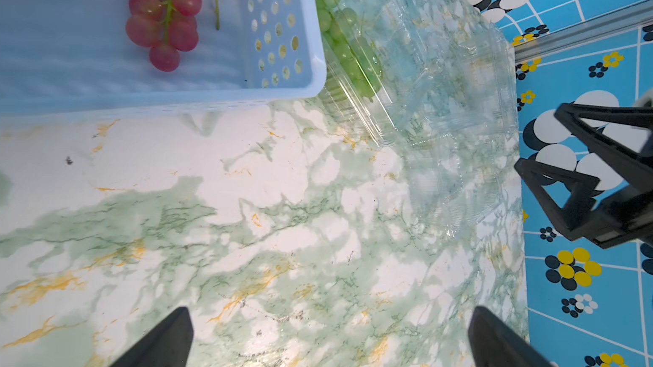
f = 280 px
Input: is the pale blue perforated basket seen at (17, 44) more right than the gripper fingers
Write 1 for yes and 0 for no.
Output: 0
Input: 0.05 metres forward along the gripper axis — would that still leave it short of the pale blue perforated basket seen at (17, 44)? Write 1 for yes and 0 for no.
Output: 1
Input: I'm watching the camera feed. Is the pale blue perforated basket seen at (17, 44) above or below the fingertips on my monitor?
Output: above
